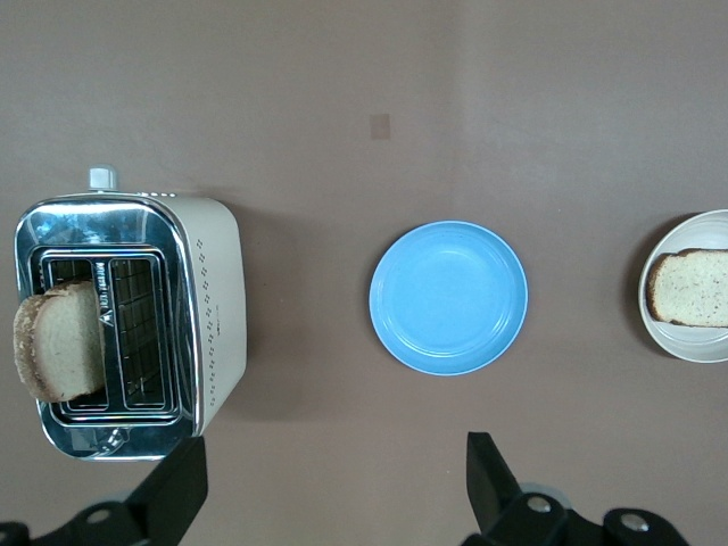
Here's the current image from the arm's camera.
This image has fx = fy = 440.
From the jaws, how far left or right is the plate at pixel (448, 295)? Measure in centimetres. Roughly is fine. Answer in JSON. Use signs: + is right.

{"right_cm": 11}

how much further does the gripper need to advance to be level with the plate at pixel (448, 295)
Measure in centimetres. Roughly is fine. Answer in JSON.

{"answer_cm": 40}

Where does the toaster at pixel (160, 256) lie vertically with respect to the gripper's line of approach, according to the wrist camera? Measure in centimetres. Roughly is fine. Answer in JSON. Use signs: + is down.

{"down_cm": -6}

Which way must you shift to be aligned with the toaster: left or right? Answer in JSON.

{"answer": "left"}

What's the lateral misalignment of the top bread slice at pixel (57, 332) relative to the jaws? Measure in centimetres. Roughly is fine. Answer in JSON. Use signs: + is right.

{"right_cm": -25}

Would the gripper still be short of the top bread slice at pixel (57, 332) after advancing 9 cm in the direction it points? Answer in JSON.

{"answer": true}

